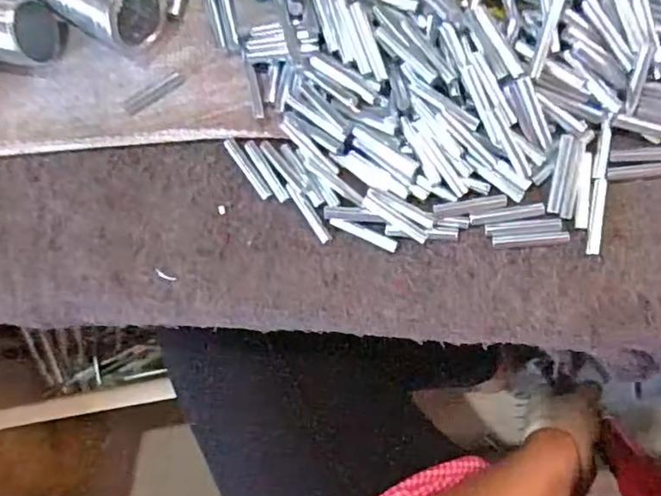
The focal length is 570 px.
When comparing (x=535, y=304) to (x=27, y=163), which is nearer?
(x=535, y=304)

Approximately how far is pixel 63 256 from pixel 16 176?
0.040m

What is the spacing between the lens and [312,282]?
22.9cm

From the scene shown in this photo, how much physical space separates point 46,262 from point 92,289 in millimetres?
25

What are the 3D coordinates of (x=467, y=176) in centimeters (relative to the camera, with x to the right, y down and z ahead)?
(5.2, -2.6, 21.2)

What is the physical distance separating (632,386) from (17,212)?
28.41 inches

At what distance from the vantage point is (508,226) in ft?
0.687

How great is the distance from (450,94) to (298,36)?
0.204 feet

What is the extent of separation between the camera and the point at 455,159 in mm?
212

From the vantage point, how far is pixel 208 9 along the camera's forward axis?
24.8 centimetres

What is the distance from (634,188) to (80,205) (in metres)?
0.225

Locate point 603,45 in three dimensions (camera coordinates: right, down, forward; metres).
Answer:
(0.095, -0.070, 0.195)

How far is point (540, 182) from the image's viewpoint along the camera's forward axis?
0.680ft

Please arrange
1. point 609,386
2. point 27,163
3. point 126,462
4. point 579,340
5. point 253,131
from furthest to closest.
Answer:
point 126,462 → point 609,386 → point 27,163 → point 253,131 → point 579,340

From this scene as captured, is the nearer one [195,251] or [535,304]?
[535,304]

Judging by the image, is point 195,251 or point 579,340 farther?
point 195,251

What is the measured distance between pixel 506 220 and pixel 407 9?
0.279 ft

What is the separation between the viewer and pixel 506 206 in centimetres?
21.0

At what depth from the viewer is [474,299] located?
21.1 cm

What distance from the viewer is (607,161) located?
0.202m

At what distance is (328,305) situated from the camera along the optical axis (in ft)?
0.743

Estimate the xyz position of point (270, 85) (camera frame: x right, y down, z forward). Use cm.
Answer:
(-2.1, -6.2, 23.7)

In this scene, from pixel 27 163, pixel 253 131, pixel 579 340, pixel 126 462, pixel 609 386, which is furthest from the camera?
pixel 126 462
